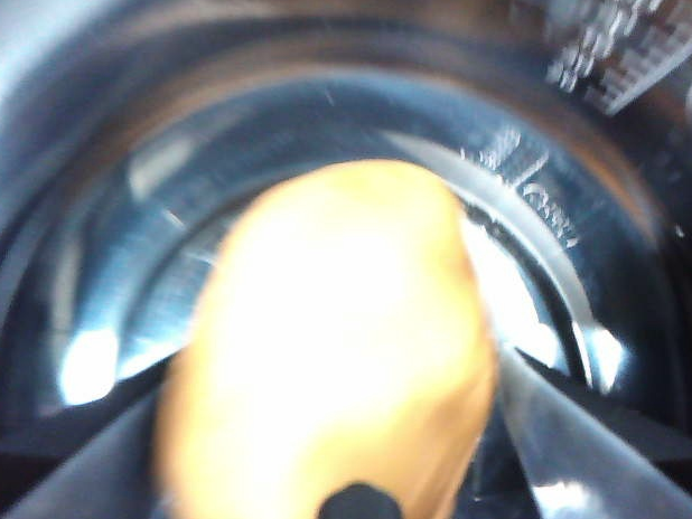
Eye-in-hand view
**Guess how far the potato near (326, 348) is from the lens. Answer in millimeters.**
82

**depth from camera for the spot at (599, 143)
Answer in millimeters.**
124

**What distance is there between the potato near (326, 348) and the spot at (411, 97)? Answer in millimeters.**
83

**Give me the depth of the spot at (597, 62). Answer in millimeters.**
108

